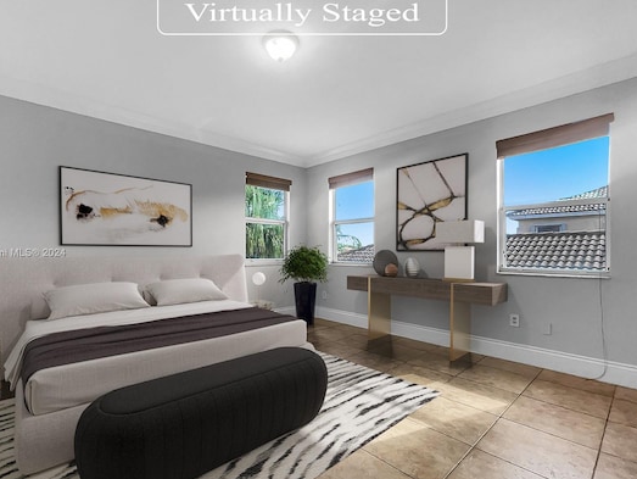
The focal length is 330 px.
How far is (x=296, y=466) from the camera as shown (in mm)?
1603

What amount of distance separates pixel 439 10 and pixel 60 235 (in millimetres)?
3624

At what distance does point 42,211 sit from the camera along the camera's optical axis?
295cm

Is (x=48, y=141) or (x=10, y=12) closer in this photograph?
(x=10, y=12)

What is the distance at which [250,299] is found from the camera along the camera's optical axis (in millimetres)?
4464

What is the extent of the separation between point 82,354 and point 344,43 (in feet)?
8.52

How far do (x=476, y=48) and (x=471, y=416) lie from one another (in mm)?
2585

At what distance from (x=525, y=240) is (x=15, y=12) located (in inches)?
171

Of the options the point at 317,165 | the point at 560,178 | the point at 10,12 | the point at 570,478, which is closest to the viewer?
the point at 570,478

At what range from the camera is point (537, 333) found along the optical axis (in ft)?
10.3

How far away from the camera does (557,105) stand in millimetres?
3115

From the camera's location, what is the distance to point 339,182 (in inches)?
193

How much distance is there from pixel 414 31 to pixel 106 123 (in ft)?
9.99

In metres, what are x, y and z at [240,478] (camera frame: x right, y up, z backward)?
(-0.38, -1.14, -1.50)

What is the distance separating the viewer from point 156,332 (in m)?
2.10

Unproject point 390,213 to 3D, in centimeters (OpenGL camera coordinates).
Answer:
(91, 32, -433)

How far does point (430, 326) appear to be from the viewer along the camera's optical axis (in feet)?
12.7

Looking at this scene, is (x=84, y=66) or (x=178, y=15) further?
(x=84, y=66)

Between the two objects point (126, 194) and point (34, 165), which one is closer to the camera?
point (34, 165)

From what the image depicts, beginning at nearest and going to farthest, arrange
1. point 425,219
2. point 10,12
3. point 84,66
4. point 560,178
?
point 10,12
point 84,66
point 560,178
point 425,219

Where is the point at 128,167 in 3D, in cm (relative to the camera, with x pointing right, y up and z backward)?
(-207, 77, -349)

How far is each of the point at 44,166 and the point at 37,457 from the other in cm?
262

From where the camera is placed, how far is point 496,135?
11.4 feet
